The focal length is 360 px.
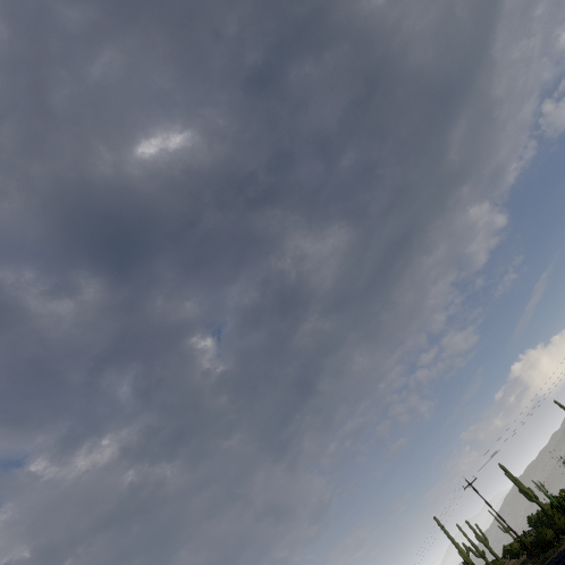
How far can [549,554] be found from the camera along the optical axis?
99.4ft

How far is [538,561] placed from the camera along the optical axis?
34.5 meters

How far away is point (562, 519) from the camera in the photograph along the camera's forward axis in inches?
1233

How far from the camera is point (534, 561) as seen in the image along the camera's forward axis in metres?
35.8
